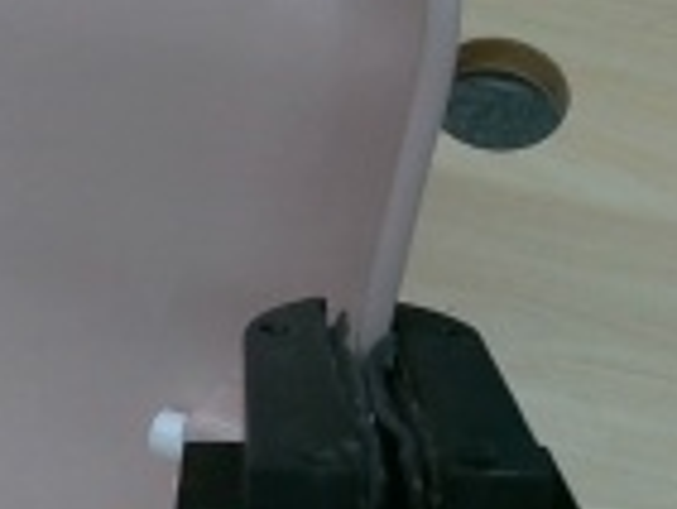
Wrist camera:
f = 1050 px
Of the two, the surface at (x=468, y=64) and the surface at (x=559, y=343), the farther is the surface at (x=468, y=64).
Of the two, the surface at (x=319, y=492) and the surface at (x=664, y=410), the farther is the surface at (x=664, y=410).
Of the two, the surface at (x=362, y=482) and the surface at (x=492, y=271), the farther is the surface at (x=492, y=271).
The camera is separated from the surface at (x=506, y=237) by 338 mm.
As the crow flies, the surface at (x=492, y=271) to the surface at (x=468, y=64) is 89 mm.
